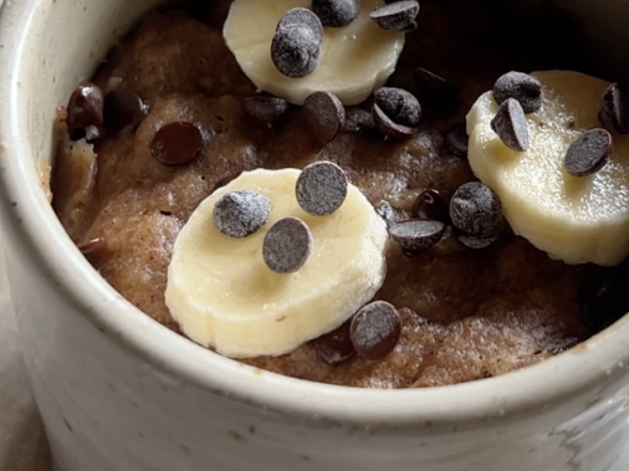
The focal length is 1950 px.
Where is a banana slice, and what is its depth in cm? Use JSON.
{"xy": [267, 296], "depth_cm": 22.5}
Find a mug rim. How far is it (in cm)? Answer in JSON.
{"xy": [316, 395], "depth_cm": 19.6}
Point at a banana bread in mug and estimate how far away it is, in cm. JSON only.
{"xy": [366, 174], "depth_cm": 24.7}
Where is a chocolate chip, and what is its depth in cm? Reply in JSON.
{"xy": [296, 42], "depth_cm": 24.9}
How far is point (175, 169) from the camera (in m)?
0.244
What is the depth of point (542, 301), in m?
0.235
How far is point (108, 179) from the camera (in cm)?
24.5
